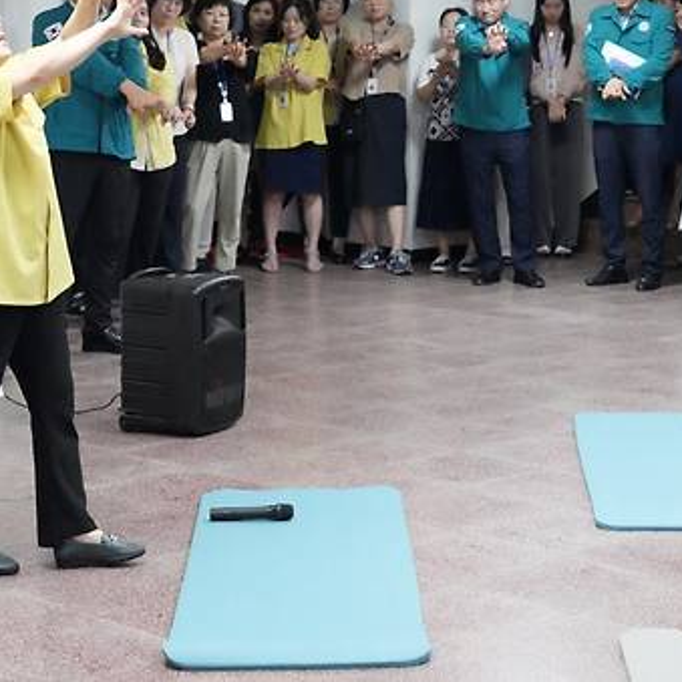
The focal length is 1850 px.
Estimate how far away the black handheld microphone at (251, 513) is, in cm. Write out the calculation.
Edges: (209, 512), (294, 512)
Real size parallel to the image plane: about 22.8 cm
Apparent size = 294 - 209 = 85 px
Depth = focal length * real size / apparent size = 1850 * 22.8 / 85 = 496.2 cm
